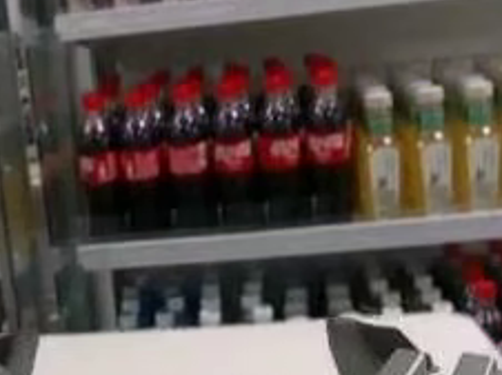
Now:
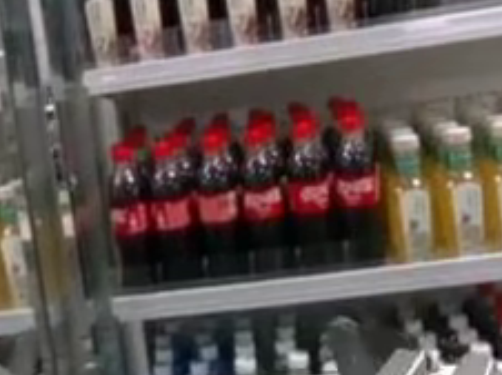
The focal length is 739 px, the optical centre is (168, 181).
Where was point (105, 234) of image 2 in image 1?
[74, 182]
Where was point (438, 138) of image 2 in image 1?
[411, 97]
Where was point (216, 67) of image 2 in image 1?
[191, 17]
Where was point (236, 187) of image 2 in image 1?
[207, 139]
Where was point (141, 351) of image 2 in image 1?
[108, 301]
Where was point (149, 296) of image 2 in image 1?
[117, 245]
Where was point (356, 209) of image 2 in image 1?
[326, 166]
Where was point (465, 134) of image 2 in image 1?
[438, 93]
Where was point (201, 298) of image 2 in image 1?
[168, 249]
